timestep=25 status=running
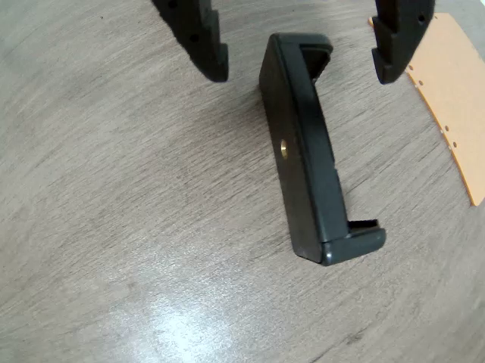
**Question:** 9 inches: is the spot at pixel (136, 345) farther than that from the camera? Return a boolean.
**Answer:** False

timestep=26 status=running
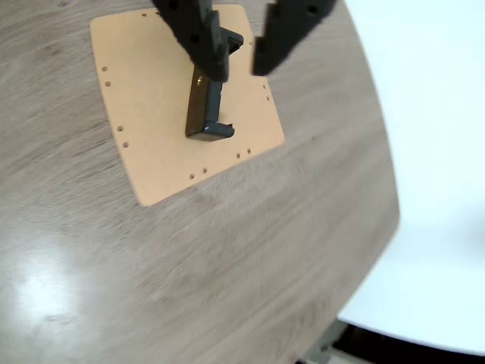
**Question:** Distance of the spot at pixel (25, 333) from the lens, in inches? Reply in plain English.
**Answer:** The spot at pixel (25, 333) sits about 7.3 inches away.

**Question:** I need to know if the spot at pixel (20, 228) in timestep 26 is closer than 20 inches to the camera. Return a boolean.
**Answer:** True

